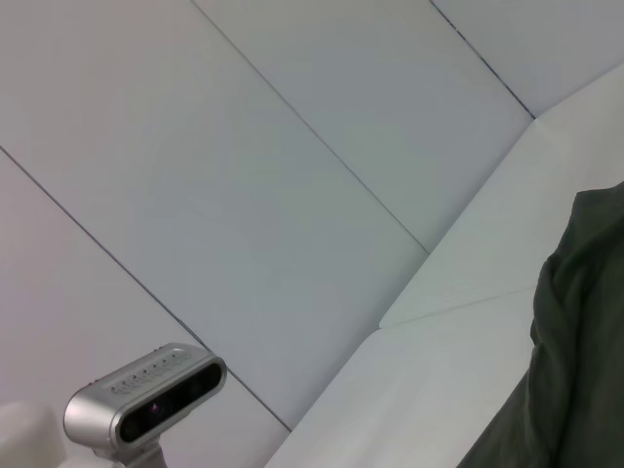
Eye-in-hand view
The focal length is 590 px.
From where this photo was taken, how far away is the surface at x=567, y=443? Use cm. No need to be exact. It's about 40 centimetres away.
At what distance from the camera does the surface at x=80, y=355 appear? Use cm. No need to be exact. Somewhere near 77 centimetres.
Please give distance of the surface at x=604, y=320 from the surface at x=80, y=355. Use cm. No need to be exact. Roughly 62 centimetres in a straight line.
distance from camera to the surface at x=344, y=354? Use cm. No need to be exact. It's about 93 centimetres away.
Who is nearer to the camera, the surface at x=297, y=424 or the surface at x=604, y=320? The surface at x=604, y=320, it seems.
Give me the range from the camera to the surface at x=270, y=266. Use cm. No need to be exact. Depth: 90 centimetres.
